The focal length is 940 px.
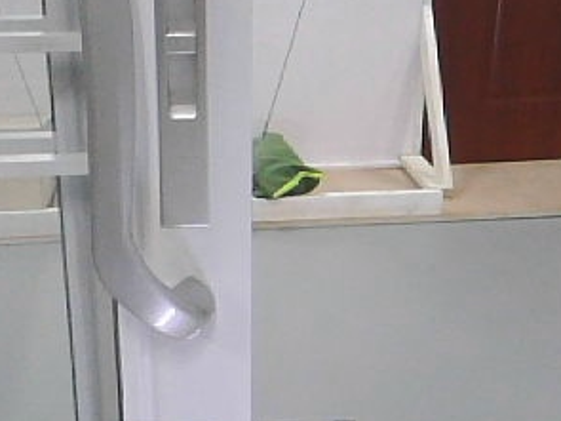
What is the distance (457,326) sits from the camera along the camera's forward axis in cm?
227.5

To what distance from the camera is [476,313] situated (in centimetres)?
234.7

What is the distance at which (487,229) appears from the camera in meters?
2.888

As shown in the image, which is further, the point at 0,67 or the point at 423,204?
the point at 423,204

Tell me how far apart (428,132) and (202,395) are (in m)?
2.908

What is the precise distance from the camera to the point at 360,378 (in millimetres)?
2032

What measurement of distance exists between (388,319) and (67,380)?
1.749 m

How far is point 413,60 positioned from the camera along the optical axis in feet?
10.942

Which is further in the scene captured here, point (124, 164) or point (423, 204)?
point (423, 204)

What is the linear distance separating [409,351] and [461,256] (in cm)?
60.7

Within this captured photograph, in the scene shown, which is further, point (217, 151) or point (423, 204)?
point (423, 204)

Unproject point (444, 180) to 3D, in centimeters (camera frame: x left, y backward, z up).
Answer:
(-53.7, -312.8, 9.9)

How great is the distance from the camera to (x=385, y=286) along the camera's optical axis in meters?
2.491

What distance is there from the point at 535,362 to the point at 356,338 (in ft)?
1.310

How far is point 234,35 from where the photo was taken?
507mm

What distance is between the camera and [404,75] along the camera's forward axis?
131.86 inches

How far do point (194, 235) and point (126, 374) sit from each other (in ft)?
0.315

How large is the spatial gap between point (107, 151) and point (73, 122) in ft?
0.169

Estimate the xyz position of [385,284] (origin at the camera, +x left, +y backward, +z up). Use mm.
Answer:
(-279, -2505, -198)

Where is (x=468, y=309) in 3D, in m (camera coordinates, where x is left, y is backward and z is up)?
(-0.471, -2.370, -0.248)

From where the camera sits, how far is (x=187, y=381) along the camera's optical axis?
1.865ft
